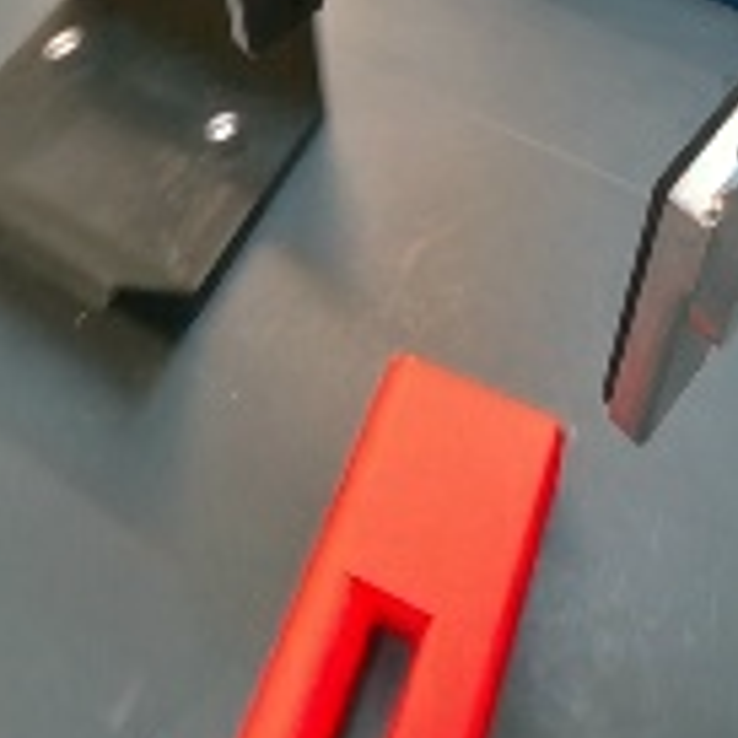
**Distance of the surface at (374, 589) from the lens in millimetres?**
204

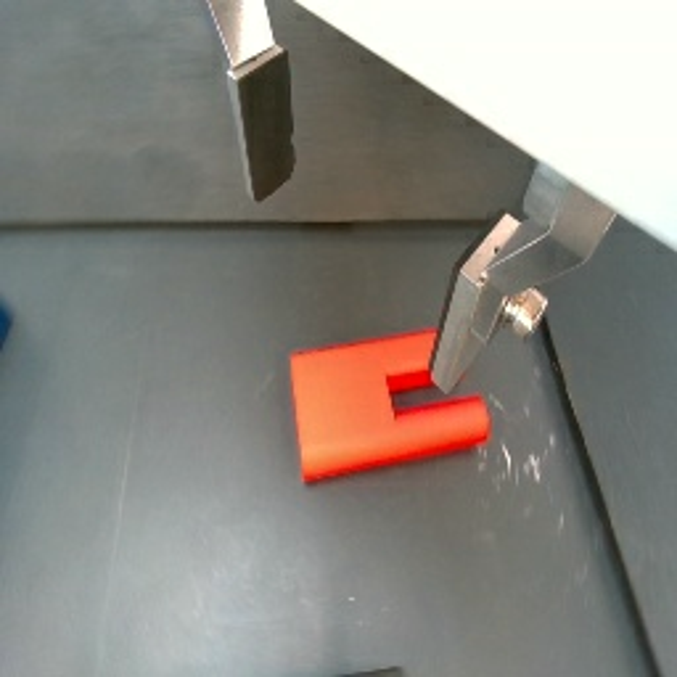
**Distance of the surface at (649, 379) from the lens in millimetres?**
211

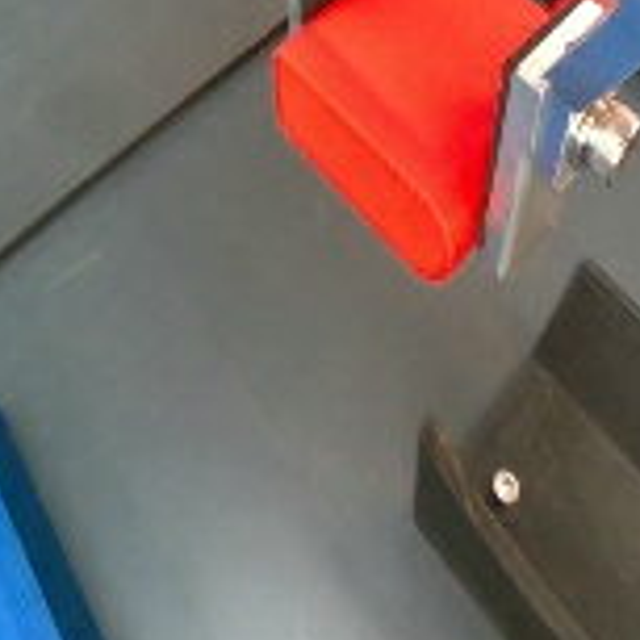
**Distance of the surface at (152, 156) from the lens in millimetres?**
357

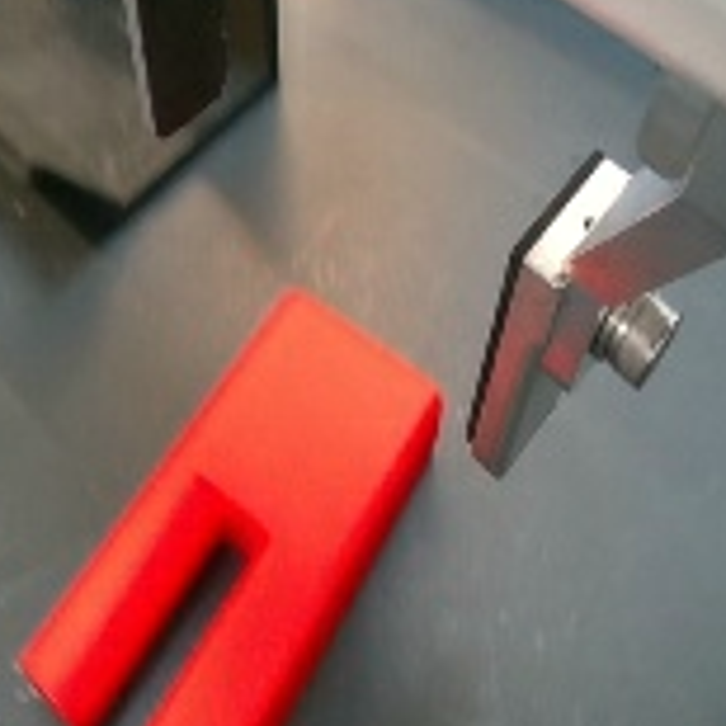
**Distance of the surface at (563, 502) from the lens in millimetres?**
199

